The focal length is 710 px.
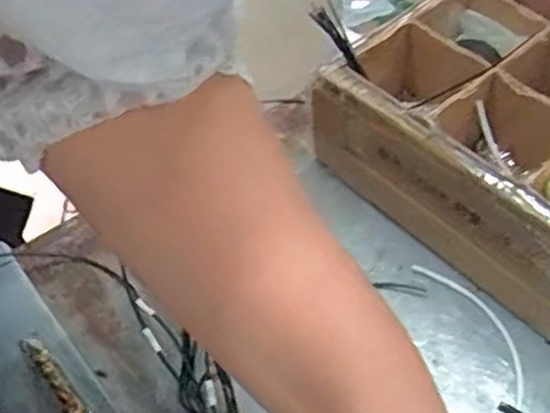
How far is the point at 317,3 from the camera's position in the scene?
50.9 cm

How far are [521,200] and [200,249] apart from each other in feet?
0.799

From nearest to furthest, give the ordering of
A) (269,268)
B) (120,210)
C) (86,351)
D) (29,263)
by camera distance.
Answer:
(269,268)
(120,210)
(86,351)
(29,263)

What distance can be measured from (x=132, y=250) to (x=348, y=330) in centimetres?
9.6

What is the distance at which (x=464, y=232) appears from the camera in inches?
19.10

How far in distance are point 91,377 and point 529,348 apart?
295 millimetres

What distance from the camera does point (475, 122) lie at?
517 millimetres

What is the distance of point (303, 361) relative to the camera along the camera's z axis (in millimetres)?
240

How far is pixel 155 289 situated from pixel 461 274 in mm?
293

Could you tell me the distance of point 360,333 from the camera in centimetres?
23.8

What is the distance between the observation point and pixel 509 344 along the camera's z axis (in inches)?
18.68

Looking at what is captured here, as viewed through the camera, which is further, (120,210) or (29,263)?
(29,263)

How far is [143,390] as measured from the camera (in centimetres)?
47.6

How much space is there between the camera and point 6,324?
0.509m

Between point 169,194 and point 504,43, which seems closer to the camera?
point 169,194

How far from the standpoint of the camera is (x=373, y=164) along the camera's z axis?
52.3cm

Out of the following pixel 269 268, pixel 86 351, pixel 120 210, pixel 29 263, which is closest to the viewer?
pixel 269 268

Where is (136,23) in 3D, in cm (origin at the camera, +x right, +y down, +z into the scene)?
(-4.4, -5.9, 23.5)

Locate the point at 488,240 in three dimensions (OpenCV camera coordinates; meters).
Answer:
(0.145, 0.023, 0.467)

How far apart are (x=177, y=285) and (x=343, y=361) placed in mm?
73

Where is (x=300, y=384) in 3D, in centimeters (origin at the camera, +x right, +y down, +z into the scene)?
(0.9, 6.1, 24.3)

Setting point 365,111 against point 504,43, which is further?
point 504,43
